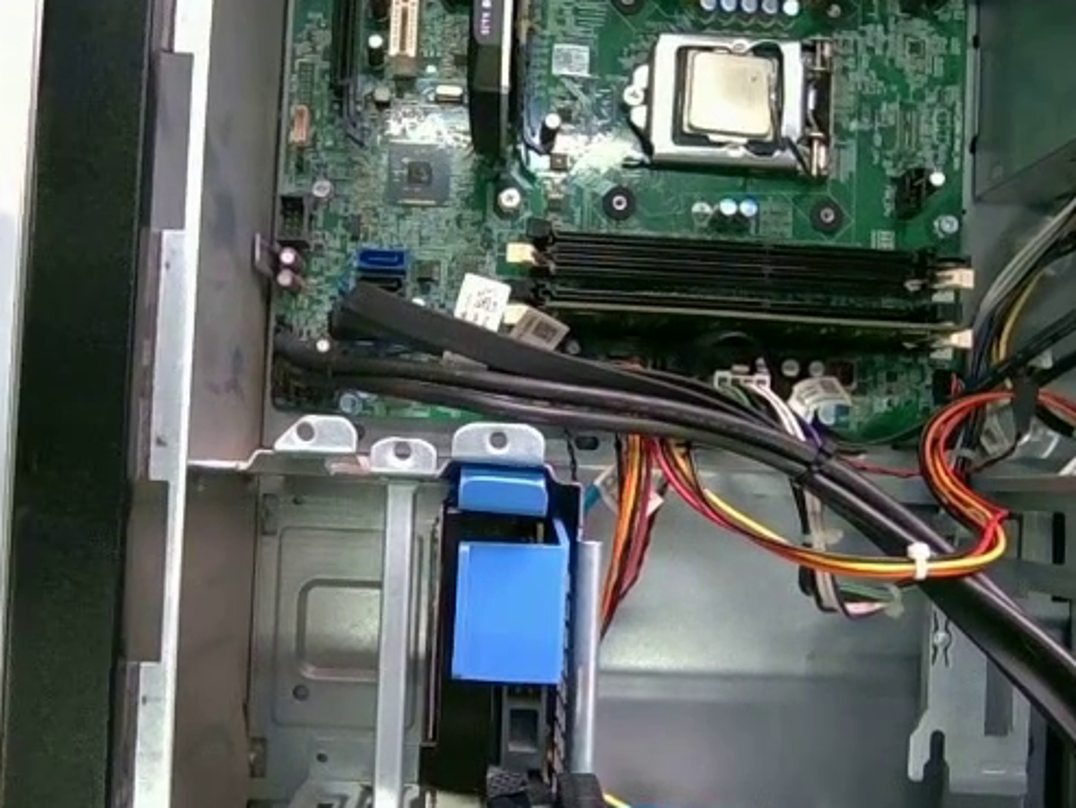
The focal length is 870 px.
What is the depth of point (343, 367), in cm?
24.9
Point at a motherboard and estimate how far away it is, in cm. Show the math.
Location: (688, 143)
Edges: (283, 179), (964, 186)
Size in pixels = √((964 − 283)² + (186 − 179)²) = 681 px
True size ≈ 24.5 cm
Distance = focal length × true size ÷ size in pixels = 870 × 24.5 ÷ 681 = 31.3 cm
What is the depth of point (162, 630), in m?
0.151
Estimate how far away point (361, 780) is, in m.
0.311
